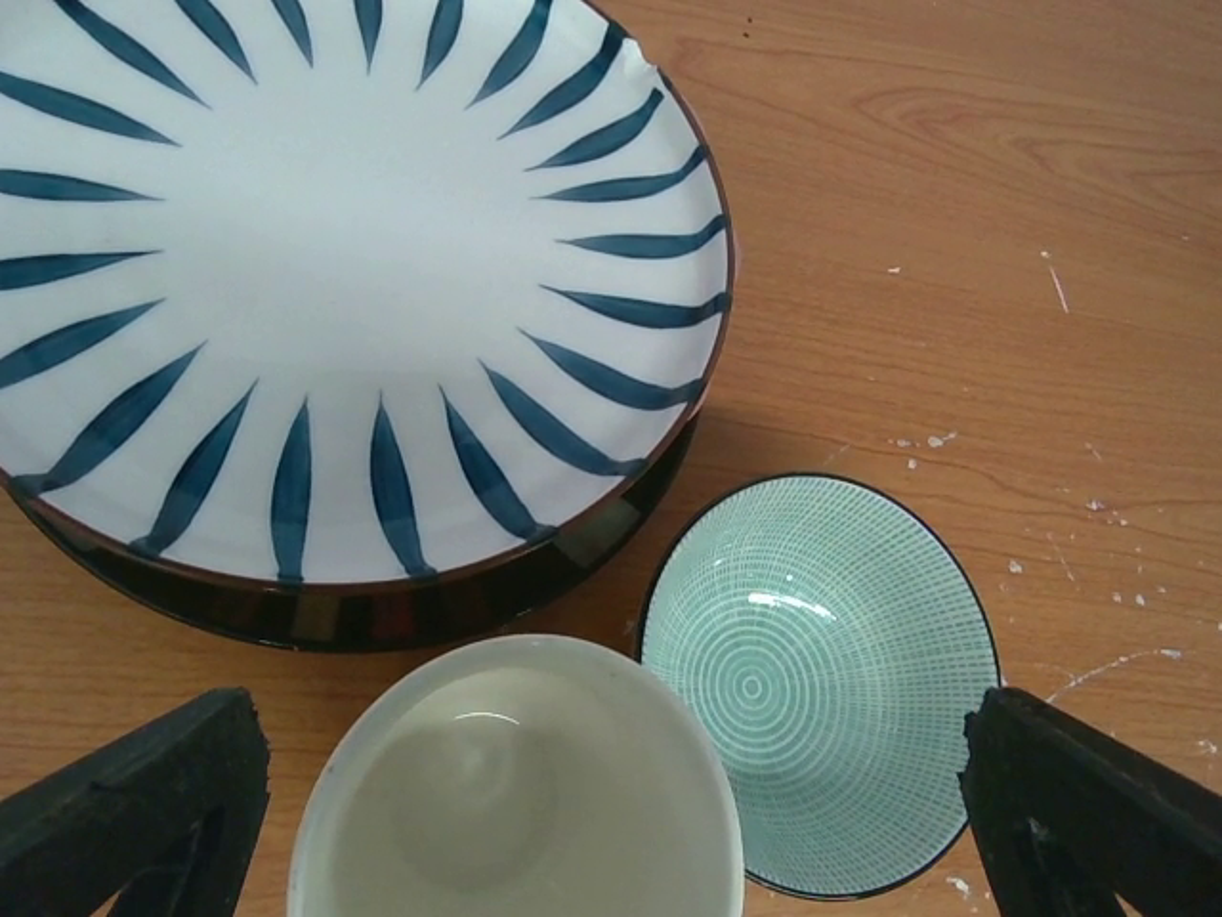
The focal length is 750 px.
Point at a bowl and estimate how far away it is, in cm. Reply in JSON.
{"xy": [816, 625], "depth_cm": 25.3}
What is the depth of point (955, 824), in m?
0.203
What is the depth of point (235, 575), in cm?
15.4
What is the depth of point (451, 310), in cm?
19.8
